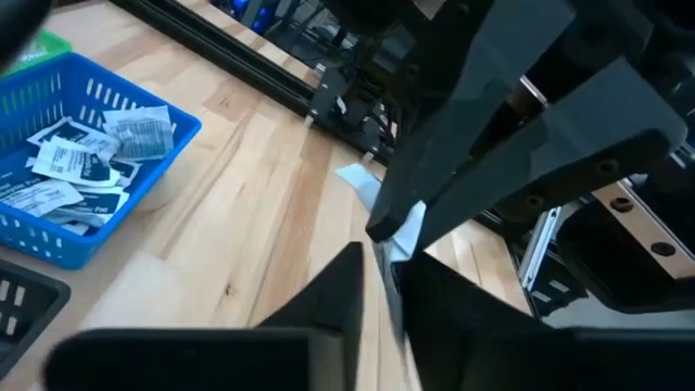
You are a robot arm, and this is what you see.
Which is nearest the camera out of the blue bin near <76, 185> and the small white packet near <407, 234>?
Should be the small white packet.
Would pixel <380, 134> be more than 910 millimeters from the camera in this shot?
Nope
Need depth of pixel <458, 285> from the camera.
Maybe 7.5 centimeters.
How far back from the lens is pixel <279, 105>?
The depth is 51.6 centimeters.
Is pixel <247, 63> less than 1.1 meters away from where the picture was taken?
Yep
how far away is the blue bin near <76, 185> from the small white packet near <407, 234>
Somewhere around 27.3 centimeters.
